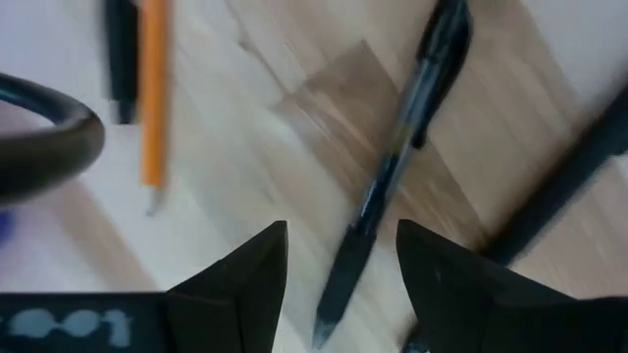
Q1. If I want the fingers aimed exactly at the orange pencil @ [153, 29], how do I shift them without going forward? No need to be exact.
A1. Left by 7 cm and up by 7 cm.

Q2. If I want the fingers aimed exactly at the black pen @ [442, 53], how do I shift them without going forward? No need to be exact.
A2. Right by 3 cm and up by 6 cm.

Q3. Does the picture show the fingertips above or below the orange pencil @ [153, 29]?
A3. Below.

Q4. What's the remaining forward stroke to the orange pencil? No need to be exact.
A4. About 3 cm.

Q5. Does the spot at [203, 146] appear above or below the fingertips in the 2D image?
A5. Above.

